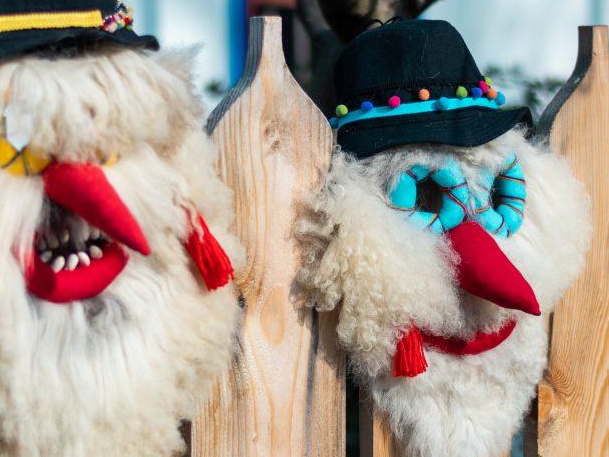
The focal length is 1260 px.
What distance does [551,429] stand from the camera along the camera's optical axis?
7.03ft

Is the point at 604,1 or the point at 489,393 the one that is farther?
the point at 604,1

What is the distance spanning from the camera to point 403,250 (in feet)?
5.93

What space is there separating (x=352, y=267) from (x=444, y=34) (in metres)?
0.37

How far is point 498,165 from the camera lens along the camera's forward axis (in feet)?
6.17

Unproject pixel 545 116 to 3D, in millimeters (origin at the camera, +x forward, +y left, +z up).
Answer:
(2092, -405, 189)

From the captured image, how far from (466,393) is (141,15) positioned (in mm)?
3688

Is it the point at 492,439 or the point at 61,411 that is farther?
the point at 492,439

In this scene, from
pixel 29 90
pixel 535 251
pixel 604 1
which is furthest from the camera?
pixel 604 1

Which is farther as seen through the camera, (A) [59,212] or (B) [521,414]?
(B) [521,414]

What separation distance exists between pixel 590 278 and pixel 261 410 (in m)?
0.65

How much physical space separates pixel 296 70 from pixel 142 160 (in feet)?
11.9

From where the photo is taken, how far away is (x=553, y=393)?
214cm

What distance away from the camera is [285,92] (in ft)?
6.17

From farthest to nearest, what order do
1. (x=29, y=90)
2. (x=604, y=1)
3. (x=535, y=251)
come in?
1. (x=604, y=1)
2. (x=535, y=251)
3. (x=29, y=90)

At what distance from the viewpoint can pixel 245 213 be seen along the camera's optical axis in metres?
1.86

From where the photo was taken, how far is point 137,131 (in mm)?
1625

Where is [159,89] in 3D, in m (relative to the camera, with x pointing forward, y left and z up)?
(1.65, 0.19, 0.18)

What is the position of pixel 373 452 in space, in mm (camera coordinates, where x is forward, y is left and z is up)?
(1968, -108, -352)

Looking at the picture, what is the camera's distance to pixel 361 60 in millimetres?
1869

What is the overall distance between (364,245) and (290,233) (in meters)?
0.14

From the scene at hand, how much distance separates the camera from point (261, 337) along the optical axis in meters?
1.89

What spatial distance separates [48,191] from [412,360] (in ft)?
1.91
